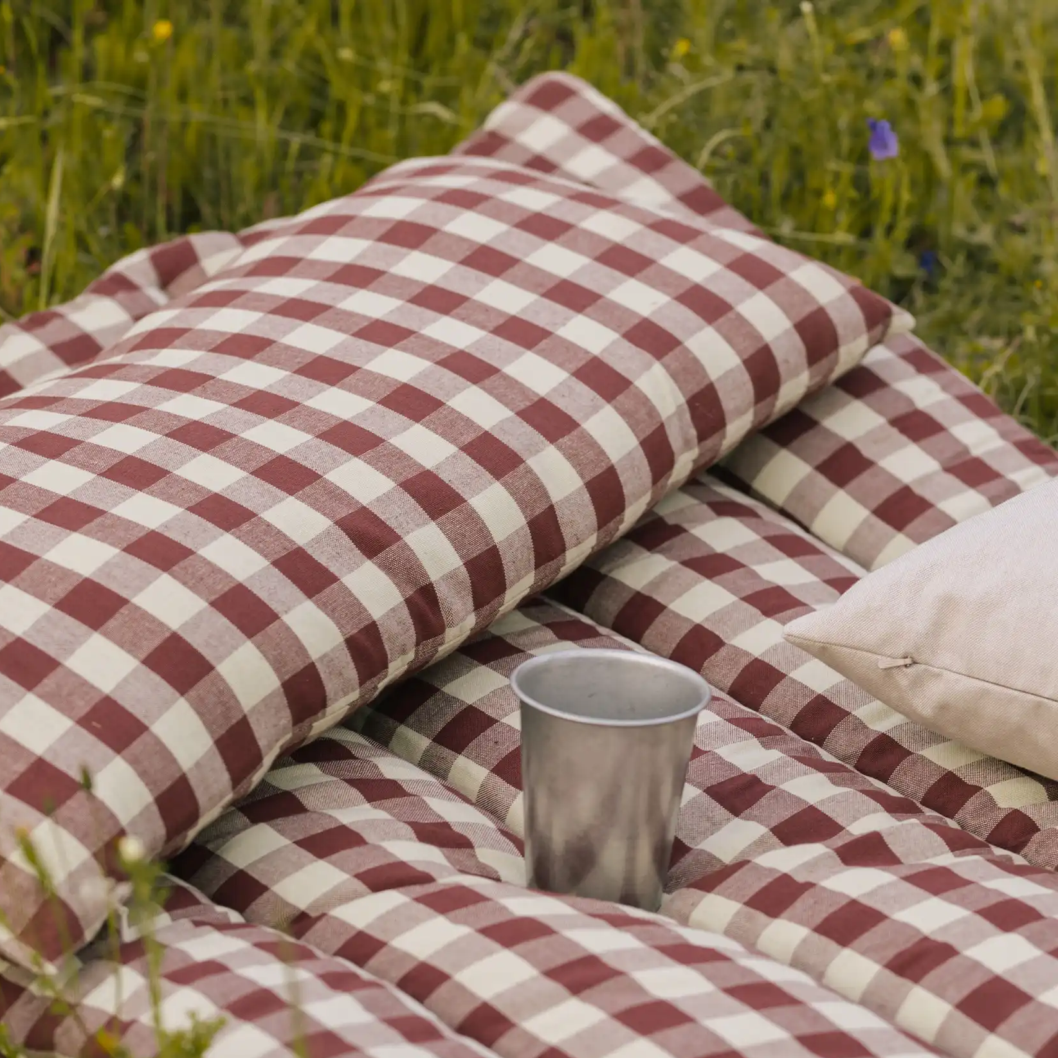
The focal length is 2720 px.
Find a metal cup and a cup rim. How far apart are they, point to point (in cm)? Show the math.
Metal cup: pixel (605, 769), depth: about 121.0 cm
Cup rim: pixel (619, 657), depth: about 125.2 cm
Gap in the image plane: about 5.0 cm
Depth gap = 125.2 - 121.0 = 4.2 cm
Straight-line distance = sqrt(gap in the image plane^2 + depth gap^2) = sqrt(5.0^2 + 4.2^2) = 6.5 cm
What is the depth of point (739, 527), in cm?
153.4
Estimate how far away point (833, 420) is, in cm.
160.3
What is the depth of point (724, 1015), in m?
1.160
